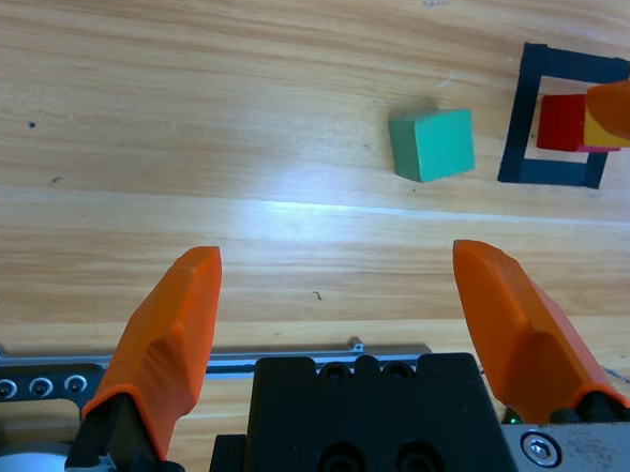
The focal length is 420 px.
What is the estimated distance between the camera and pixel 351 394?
73mm

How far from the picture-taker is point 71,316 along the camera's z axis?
0.28 metres

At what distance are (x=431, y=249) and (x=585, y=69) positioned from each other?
0.18 meters

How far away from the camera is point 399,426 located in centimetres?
6.7

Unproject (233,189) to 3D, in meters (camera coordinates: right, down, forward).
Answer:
(-0.056, -0.031, 0.286)

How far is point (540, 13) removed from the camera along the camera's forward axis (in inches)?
11.98

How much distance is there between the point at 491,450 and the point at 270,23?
26.7 cm

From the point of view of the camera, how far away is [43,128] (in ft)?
0.82

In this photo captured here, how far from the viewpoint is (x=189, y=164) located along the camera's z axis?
27.5 centimetres

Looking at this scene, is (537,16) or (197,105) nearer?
(197,105)

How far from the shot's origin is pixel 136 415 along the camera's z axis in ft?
0.27

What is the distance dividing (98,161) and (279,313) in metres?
0.16

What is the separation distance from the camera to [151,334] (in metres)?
0.09

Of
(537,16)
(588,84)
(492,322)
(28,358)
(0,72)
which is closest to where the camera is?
(492,322)

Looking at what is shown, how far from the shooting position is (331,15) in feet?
0.89

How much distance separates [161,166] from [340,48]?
0.14 meters

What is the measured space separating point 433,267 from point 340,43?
0.18m

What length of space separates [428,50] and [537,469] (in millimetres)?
284

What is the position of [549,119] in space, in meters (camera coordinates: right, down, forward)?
(0.178, -0.089, 0.320)

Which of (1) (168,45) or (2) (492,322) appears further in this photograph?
(1) (168,45)

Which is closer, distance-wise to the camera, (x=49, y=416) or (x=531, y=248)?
(x=49, y=416)

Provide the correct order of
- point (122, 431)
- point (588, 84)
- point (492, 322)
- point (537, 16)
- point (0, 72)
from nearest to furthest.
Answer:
point (122, 431), point (492, 322), point (0, 72), point (537, 16), point (588, 84)

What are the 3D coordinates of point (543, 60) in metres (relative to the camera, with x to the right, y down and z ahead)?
(0.172, -0.132, 0.315)
